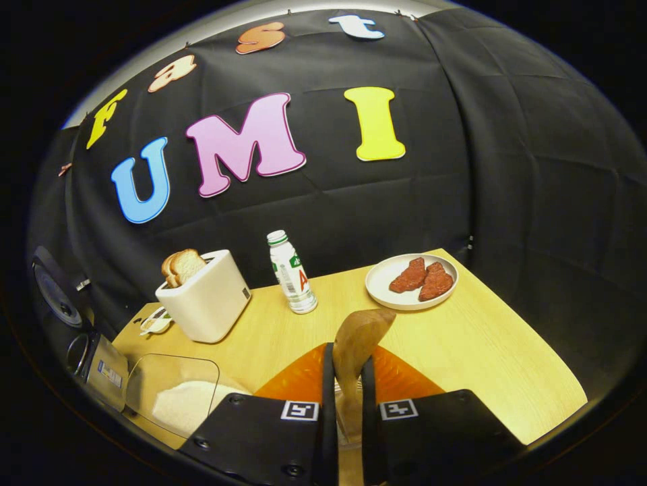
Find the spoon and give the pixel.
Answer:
(354, 352)

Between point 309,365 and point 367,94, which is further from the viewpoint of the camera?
point 367,94

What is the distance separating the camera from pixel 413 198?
0.649 meters

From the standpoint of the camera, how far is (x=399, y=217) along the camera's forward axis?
2.183 ft

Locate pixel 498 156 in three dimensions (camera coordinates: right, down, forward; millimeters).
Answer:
(577, -341, 494)

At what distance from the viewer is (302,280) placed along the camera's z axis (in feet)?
1.432

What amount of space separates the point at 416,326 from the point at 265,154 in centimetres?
62.2

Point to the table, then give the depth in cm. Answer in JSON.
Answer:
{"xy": [486, 365], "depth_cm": 18.6}

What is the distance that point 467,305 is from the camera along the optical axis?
318 mm

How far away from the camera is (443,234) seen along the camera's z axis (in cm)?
69.7

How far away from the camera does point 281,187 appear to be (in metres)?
0.613

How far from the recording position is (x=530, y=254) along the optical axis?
0.468 metres

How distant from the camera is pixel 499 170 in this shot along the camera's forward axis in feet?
1.669

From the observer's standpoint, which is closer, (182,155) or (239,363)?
(239,363)

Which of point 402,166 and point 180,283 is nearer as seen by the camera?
point 180,283

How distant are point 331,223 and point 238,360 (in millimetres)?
495

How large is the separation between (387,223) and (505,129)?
0.590 metres

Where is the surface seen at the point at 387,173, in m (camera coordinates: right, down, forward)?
(0.193, -0.246, 0.620)

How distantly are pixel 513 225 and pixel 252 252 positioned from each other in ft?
2.902
